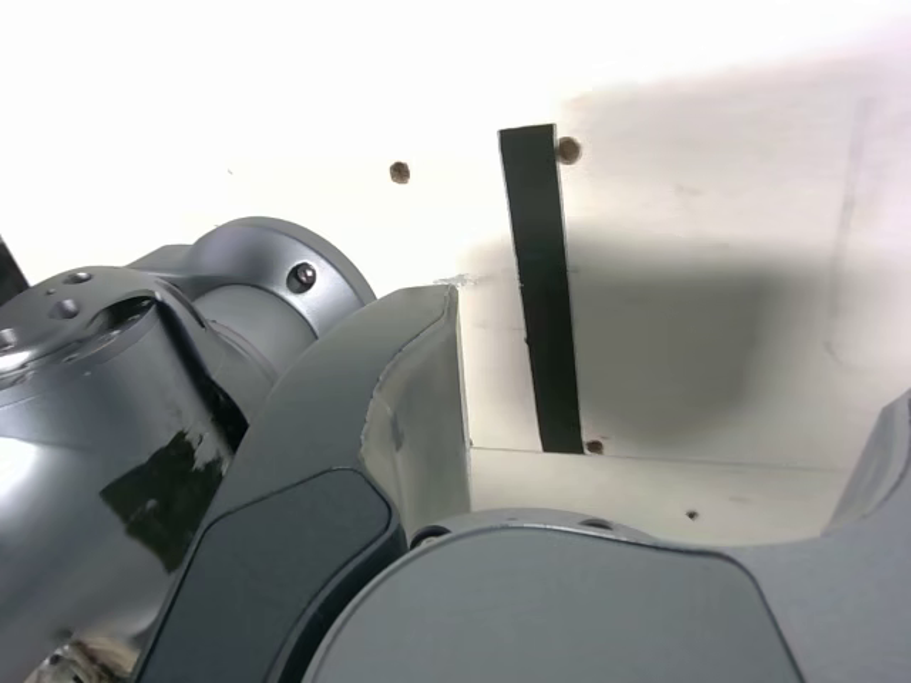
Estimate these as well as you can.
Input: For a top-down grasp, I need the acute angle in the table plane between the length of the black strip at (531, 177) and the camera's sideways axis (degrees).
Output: 79°
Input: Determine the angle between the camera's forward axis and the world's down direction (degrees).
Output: 35°
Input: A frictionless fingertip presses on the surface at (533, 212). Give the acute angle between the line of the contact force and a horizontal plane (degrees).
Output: 90°
